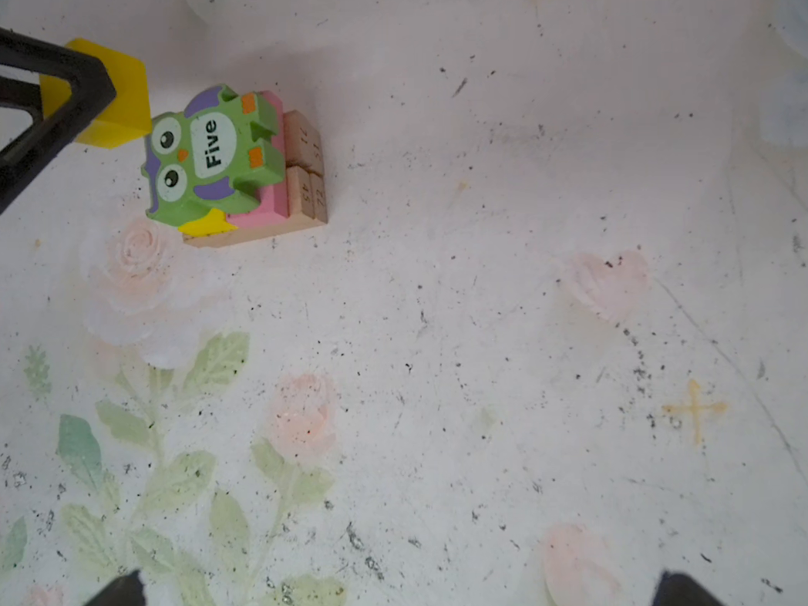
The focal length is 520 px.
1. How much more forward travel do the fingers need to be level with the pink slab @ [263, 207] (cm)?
19.0 cm
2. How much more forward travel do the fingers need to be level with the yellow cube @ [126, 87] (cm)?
17.3 cm
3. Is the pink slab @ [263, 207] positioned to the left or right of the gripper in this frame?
left
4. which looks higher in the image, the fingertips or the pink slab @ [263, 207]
the pink slab @ [263, 207]
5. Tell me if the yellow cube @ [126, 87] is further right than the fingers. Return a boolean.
false
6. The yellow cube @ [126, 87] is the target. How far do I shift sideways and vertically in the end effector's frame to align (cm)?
left by 11.2 cm, then up by 6.7 cm
